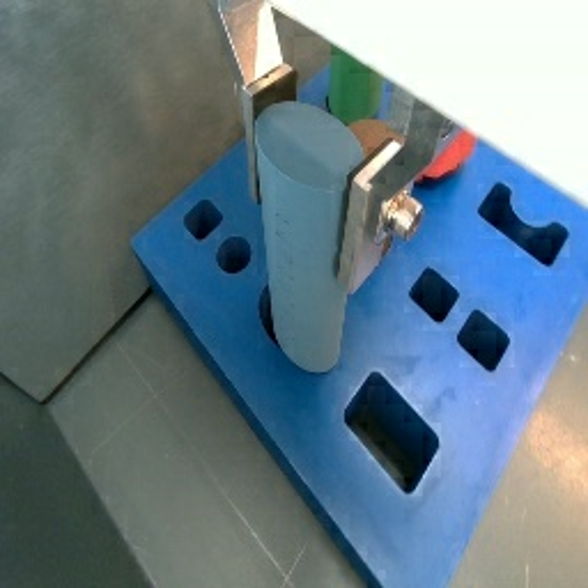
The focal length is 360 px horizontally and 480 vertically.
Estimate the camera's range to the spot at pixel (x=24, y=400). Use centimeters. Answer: The estimated depth of the spot at pixel (x=24, y=400) from the camera is 23.3 cm.
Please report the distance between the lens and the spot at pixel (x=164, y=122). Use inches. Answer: Measured from the camera, the spot at pixel (x=164, y=122) is 10.9 in away.
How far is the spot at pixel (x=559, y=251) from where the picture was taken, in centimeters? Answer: The spot at pixel (x=559, y=251) lies at roughly 22.7 cm from the camera.
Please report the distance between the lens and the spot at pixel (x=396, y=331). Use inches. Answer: The spot at pixel (x=396, y=331) appears at a camera distance of 8.1 in.
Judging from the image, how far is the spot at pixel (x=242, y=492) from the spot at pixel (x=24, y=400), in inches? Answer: From the spot at pixel (x=242, y=492) to the spot at pixel (x=24, y=400) it is 5.9 in.
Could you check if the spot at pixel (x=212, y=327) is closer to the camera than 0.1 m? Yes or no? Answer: no
